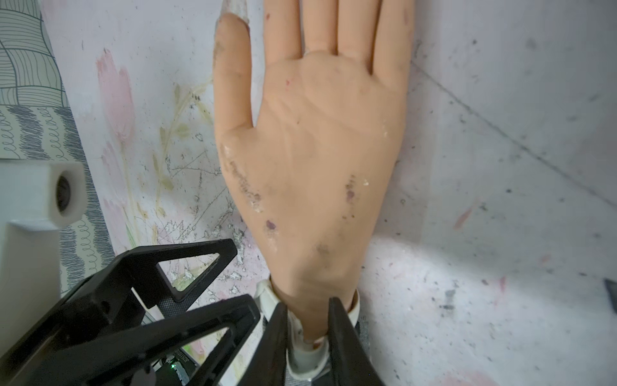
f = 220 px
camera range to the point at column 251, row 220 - 3.9 in.
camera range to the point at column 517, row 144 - 3.2 in.
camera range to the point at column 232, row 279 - 8.8 in.
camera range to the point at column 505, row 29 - 3.0 in.
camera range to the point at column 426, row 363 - 4.8 in.
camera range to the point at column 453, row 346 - 4.4 in.
